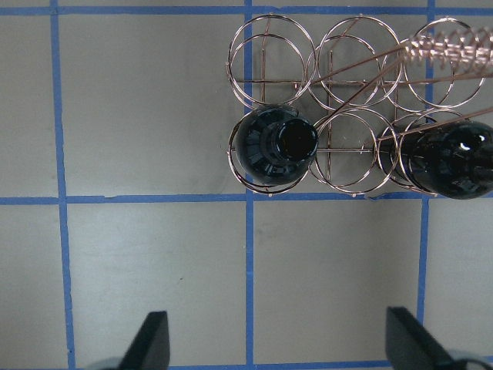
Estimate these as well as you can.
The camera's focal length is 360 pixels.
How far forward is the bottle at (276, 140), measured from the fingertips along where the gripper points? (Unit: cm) 6.3 centimeters.
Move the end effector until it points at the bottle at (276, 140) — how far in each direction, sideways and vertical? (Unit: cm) 0.5 centimeters right / 8.0 centimeters up.
